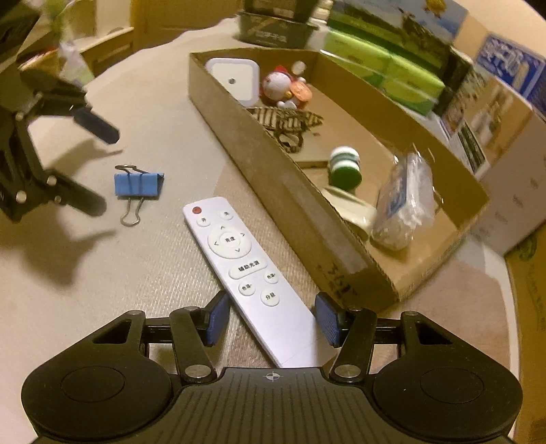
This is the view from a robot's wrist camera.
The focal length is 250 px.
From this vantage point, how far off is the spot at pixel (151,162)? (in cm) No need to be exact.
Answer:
Measured from the camera, the spot at pixel (151,162) is 22cm away.
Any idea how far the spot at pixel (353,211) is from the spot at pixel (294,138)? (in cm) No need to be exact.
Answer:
The vector from the spot at pixel (353,211) to the spot at pixel (294,138) has a length of 12cm.
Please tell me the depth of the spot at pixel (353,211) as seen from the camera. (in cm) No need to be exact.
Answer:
From the lens, the spot at pixel (353,211) is about 17cm away.
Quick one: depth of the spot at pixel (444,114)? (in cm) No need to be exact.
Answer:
The distance between the lens and the spot at pixel (444,114) is 44cm.
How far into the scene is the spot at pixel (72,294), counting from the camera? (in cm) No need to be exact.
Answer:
The spot at pixel (72,294) is at a depth of 14cm.
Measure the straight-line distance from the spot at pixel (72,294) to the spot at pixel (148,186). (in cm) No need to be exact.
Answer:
Measured point to point, the spot at pixel (72,294) and the spot at pixel (148,186) are 11cm apart.
